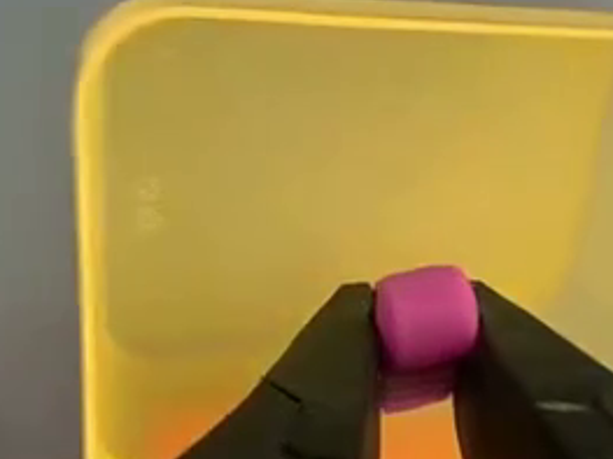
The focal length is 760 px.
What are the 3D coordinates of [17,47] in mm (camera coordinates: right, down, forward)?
(-72, -45, 190)

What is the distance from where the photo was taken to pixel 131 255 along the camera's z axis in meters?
0.223

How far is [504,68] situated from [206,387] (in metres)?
0.135

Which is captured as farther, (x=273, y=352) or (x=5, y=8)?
(x=273, y=352)

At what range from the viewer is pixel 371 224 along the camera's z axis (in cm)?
24.4

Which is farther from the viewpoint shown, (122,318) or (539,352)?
(122,318)

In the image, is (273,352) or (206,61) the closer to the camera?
(206,61)

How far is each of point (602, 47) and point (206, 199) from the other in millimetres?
136

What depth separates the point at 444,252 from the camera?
257mm

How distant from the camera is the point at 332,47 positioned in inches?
8.42

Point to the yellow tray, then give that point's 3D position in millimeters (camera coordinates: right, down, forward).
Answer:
[292,154], at (-4, -22, 225)

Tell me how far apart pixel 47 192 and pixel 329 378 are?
0.504 ft

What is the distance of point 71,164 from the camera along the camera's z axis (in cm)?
20.7

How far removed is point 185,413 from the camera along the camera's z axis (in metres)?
0.221

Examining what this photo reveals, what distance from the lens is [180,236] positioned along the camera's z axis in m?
0.225

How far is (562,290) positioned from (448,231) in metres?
0.057

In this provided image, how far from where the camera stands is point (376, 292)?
98 mm

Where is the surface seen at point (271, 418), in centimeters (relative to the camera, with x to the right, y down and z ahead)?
(-0.3, 1.7, 6.8)
